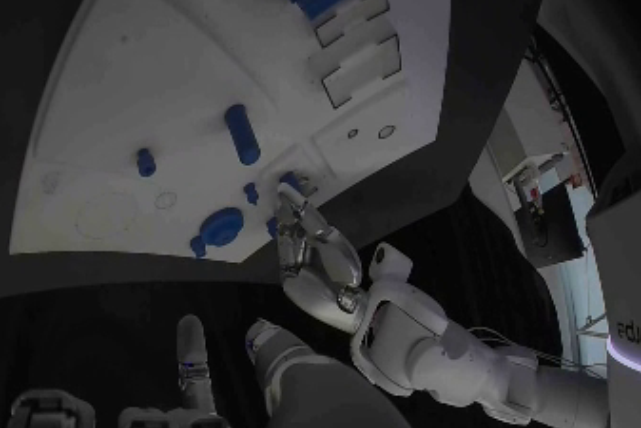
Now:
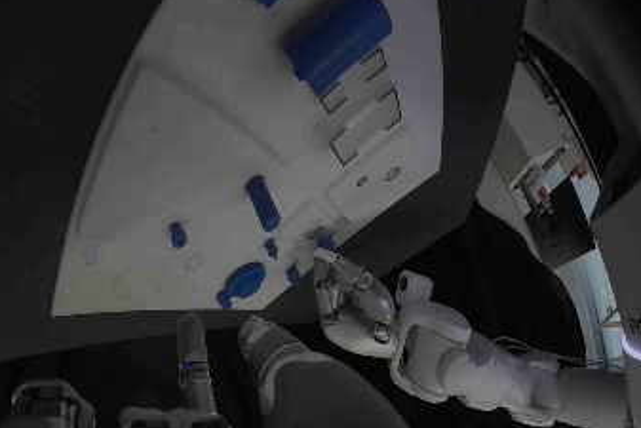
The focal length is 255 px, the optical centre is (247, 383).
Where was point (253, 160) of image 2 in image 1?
[235, 87]
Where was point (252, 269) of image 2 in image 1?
[229, 215]
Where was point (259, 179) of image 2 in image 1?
[240, 109]
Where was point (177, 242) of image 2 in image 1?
[146, 172]
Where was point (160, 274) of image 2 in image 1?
[128, 211]
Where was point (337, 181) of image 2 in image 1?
[327, 128]
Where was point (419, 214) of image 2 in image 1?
[409, 183]
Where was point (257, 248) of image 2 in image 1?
[236, 191]
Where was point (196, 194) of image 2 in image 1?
[169, 118]
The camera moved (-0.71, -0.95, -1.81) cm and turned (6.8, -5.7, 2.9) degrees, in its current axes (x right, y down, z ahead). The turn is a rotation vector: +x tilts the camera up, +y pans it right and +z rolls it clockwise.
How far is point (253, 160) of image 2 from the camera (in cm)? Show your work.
Match in image 1: (235, 87)
Lens distortion: too large to triangulate
Depth ≈ 16.5 cm
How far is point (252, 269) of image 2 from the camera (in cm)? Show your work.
Match in image 1: (229, 215)
Lens distortion: too large to triangulate
Depth ≈ 32.7 cm
